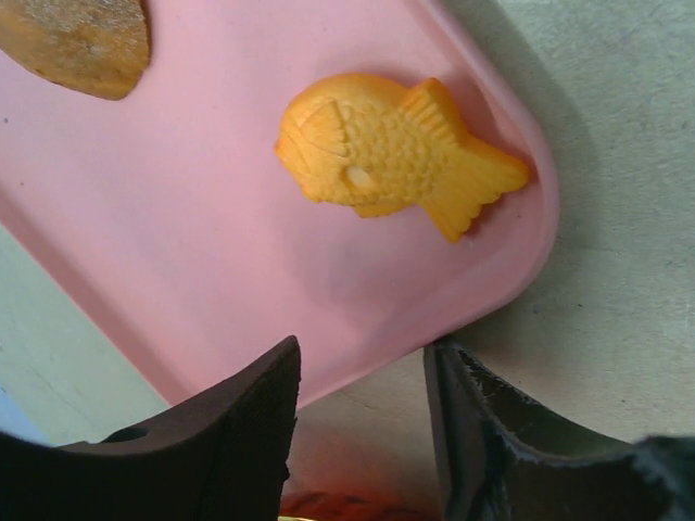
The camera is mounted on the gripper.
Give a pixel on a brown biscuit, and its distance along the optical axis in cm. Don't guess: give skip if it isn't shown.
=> (65, 38), 14 cm
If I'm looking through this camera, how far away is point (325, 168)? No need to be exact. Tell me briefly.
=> 11 cm.
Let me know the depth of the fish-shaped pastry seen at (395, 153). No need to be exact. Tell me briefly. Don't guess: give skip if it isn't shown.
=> 11 cm or so.
